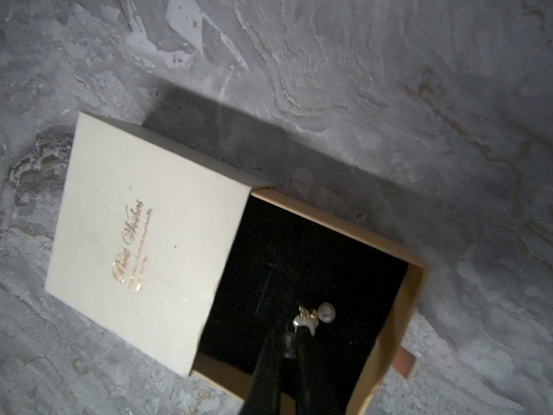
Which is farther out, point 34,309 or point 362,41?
point 34,309
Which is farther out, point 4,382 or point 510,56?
point 4,382
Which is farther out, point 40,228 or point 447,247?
point 40,228
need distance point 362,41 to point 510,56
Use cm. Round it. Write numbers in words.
six centimetres
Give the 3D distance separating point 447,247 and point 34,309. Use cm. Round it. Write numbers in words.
twenty-eight centimetres
